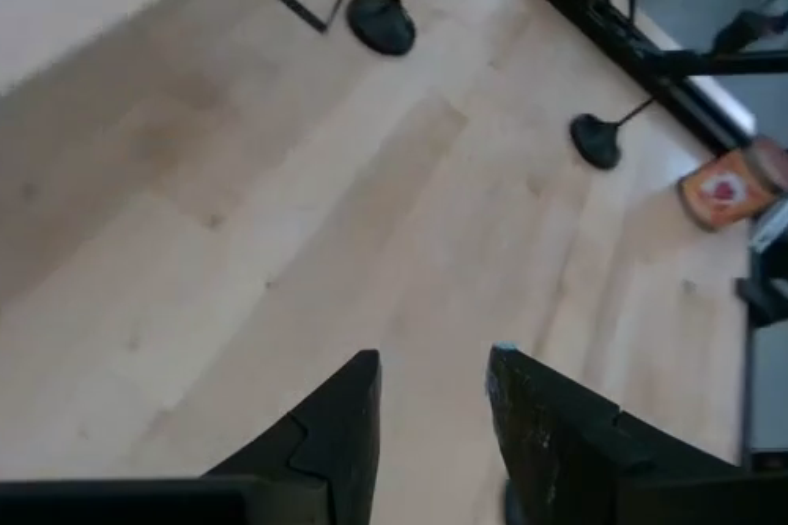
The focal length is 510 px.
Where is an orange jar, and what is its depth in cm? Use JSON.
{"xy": [738, 183], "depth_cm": 54.2}
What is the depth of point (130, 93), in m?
0.326
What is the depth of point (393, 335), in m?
0.346
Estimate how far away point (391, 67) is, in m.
0.451
